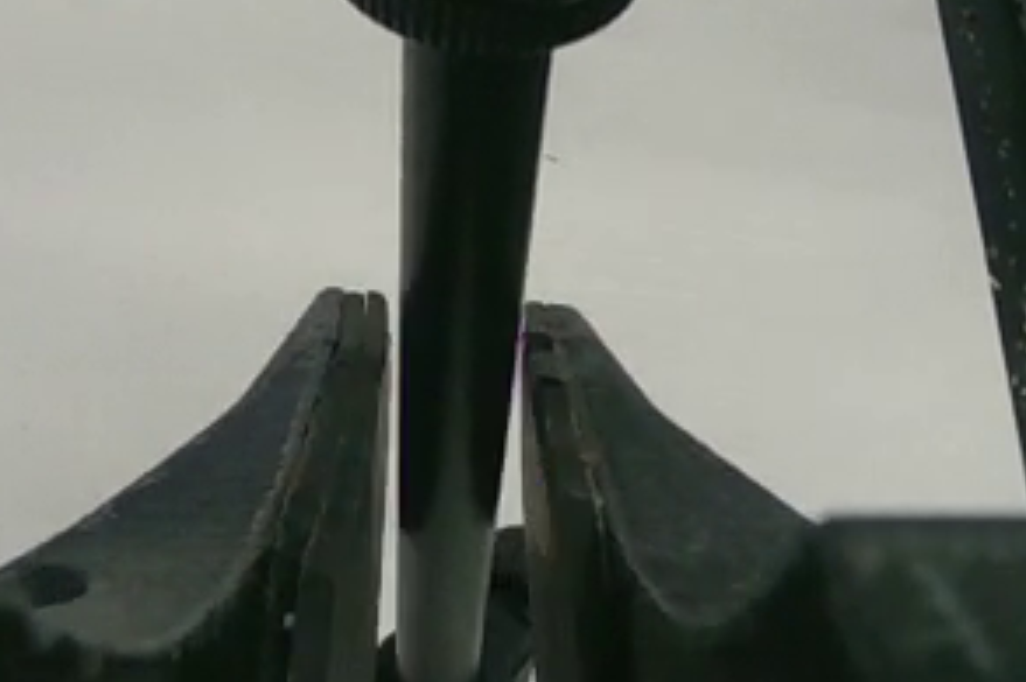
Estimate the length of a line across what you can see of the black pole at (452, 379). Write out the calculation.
Physical size: about 1.0 cm
Edge pixels: (399, 379), (511, 380)
Size in pixels = sqrt((511 - 399)^2 + (380 - 379)^2) = 112 px
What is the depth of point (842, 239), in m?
0.45
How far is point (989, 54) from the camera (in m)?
0.53
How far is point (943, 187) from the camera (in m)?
0.47
